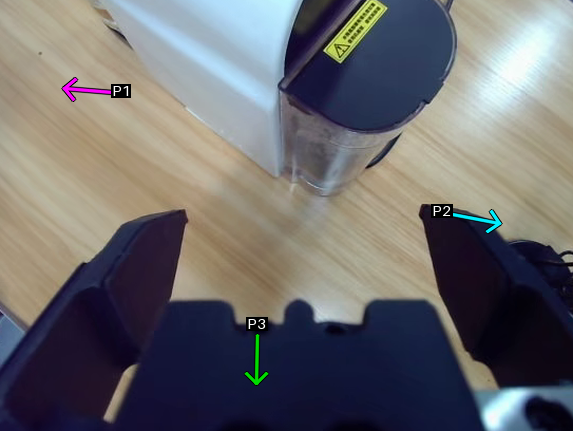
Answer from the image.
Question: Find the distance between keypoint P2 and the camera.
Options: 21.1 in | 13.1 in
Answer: 13.1 in

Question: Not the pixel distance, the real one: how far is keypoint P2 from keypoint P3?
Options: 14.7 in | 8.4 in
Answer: 14.7 in

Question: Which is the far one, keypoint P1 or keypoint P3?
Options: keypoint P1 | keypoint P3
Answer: keypoint P1

